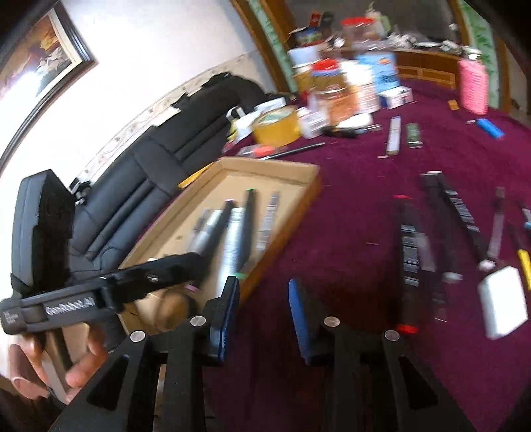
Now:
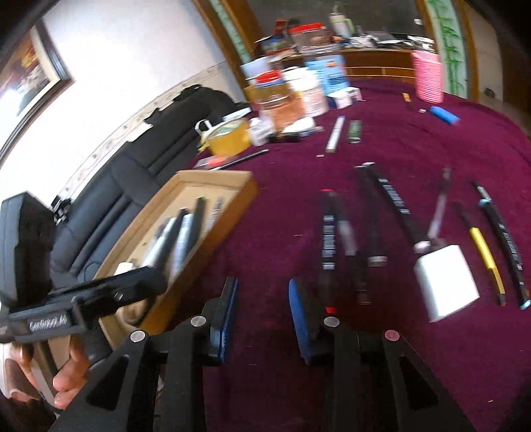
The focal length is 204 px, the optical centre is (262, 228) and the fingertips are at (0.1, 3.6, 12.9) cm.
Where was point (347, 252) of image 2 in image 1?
[425, 266]
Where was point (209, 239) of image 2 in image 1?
[273, 241]
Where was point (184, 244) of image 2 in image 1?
[236, 243]
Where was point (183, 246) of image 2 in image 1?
[235, 246]
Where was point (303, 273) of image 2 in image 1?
[380, 287]
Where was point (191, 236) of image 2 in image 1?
[244, 234]
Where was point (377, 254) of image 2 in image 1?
[451, 270]
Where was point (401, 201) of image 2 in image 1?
[471, 218]
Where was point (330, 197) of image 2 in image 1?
[405, 205]
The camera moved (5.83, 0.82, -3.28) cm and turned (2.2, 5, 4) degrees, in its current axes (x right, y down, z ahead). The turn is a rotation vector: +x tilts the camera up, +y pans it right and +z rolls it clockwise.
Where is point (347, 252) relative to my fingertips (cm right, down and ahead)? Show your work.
Same point in image 1: (425, 266)
Lens distortion: too large to triangulate
Depth by eye ≈ 19.2 cm
Right of the camera ≈ 8.6 cm
Down from the camera ≈ 2.3 cm
Offset = (right, down, depth) - fingertips = (8.6, 2.3, 19.2) - (0.1, 3.6, 12.9) = (8.5, -1.3, 6.3) cm
Would closing now pinch that exact spot? no
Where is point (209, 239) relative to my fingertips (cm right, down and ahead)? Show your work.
Same point in image 1: (273, 241)
Lens distortion: small
With the camera's turn undone = (273, 241) rotated by (-2.2, -5, -4) degrees = (256, 249)
Disparity in x = 256 - 209 = 47 px
Pixels from centre = 256 - 262 = -6 px
Depth = (focal length · move right - pixels from centre · move ahead) / disparity = (204 · 5.83 - (-6) · (-3.28)) / 47 = (1189.32 - 19.68) / 47 = 1169.64 / 47 = 24.9 cm
Right of the camera = (x - centre x) · depth / focal length = (209 - 262) · 24.9 / 204 = -6.5 cm
Down from the camera = (y - centre y) · depth / focal length = (239 - 228) · 24.9 / 204 = 1.3 cm
Offset = (right, down, depth) - fingertips = (-6.5, 1.3, 24.9) - (0.1, 3.6, 12.9) = (-6.6, -2.3, 12.0) cm
Would closing now pinch that exact spot? no
